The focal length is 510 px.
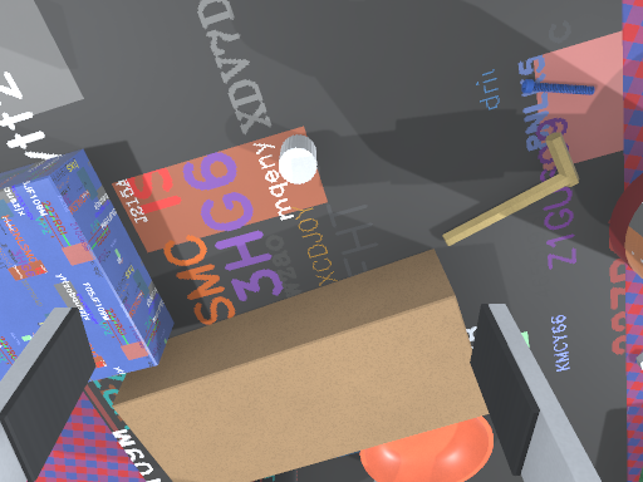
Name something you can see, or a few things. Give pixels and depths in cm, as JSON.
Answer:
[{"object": "box", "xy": [308, 378], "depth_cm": 24.5}, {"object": "cap", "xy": [298, 160], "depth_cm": 21.9}, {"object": "bowl", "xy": [432, 455], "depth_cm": 33.2}, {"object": "hex key", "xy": [525, 197], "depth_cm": 24.5}, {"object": "bolt", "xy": [555, 88], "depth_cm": 22.3}]

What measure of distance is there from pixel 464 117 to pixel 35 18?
18.8 cm

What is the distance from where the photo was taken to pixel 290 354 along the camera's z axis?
23.8 centimetres

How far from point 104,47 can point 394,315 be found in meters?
0.17

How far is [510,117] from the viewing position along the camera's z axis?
9.17 inches

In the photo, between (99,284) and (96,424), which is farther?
(96,424)

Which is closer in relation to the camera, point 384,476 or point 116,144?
point 116,144

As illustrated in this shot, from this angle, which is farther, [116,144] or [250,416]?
[250,416]

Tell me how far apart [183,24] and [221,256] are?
11.2 centimetres

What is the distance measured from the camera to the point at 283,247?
0.860 feet

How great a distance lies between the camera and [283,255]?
26.4 centimetres

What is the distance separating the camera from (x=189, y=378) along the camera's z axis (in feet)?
0.81

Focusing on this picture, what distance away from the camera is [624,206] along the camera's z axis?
0.814 ft

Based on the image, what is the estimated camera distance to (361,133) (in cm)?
23.5

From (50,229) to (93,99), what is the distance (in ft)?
0.20

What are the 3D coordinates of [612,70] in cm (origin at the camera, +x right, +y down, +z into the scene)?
(12.9, -7.5, 22.4)

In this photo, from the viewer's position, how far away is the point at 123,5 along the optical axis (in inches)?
8.16

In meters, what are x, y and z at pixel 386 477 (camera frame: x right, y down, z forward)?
(0.042, 0.152, 0.324)
